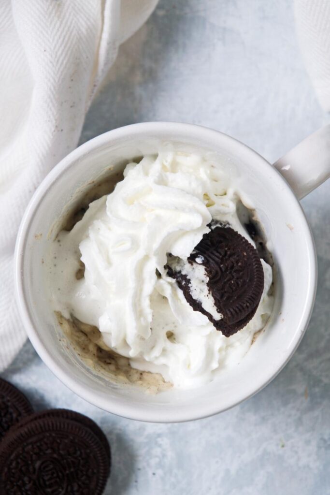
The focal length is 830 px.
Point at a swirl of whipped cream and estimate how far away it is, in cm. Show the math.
Position in the image: (141, 273)
Endpoints: (147, 156), (165, 378)
Size in pixels = sqrt((165 - 147)**2 + (378 - 156)**2) = 223 px
Real size ~ 8.1 cm
Depth = focal length * real size / size in pixels = 830 * 8.1 / 223 = 30.1 cm
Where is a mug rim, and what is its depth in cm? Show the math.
Position in the image: (49, 183)
Endpoints: (140, 418), (163, 122)
Size in pixels = sqrt((163 - 140)**2 + (418 - 122)**2) = 297 px
Real size ~ 10.3 cm
Depth = focal length * real size / size in pixels = 830 * 10.3 / 297 = 28.8 cm
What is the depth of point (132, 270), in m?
0.293
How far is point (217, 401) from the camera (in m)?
0.291
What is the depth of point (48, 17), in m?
0.330
